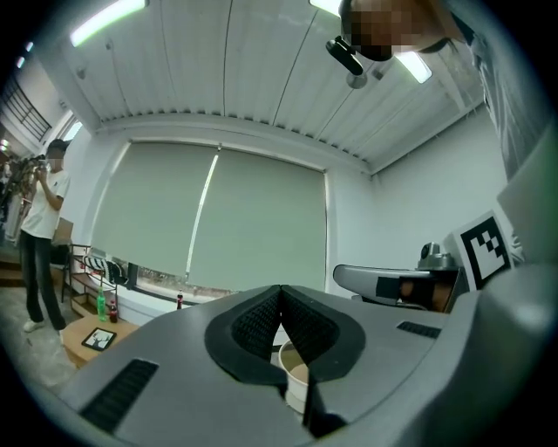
Q1. I'd like the distance from the camera to the spot at pixel (377, 215).
A1. 2.30 meters.

Q2. How far does the spot at pixel (337, 154) sit from the spot at pixel (377, 215)?
A2. 1.46 meters.

Q3. Looking at this photo, what's the depth of the spot at pixel (234, 185)?
A3. 1.77 meters.

